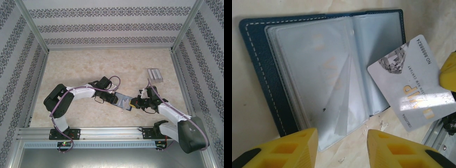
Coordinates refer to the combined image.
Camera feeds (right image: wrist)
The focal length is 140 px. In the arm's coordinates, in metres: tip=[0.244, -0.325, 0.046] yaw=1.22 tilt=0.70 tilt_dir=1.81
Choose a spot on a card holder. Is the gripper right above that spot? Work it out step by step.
Card holder: pixel (256, 70)
Where the gripper would land: (327, 126)
Offset right in the picture: about -0.047 m
Offset up in the picture: about 0.045 m
Picture right, in the arm's axes = (cos(yaw), sin(yaw)) = (cos(1.22), sin(1.22)) = (0.344, 0.939)
Picture up, in the arm's axes = (-sin(yaw), cos(yaw)) = (-0.939, 0.344)
Move = offset right * picture right + offset up * picture up = -0.047 * (0.344, 0.939) + 0.045 * (-0.939, 0.344) = (-0.058, -0.029) m
Target = tip + move = (0.244, -0.325) + (-0.058, -0.029) = (0.186, -0.354) m
Length of the move = sqrt((-0.058)^2 + (-0.029)^2) = 0.065 m
Lined up (within 0.02 m)? 0.065 >= 0.02, so no
